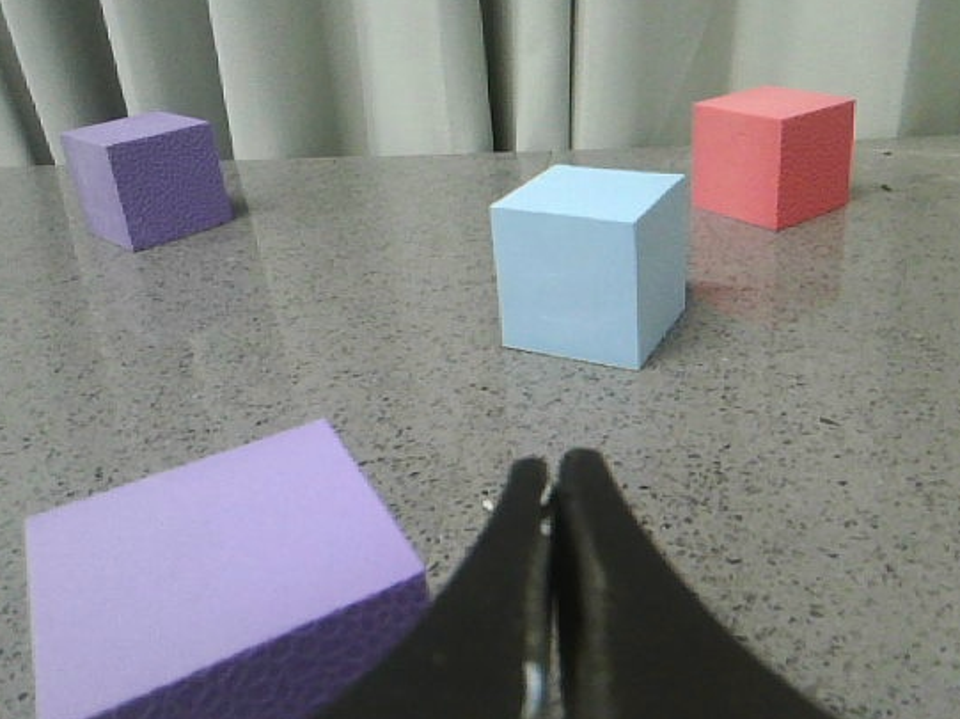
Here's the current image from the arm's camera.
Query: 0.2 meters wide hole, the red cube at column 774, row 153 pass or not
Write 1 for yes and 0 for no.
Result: 1
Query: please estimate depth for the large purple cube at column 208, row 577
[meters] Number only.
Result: 0.155
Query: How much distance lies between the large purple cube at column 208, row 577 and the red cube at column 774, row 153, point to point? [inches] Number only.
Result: 14.1
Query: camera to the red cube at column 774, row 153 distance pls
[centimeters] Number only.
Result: 44.7
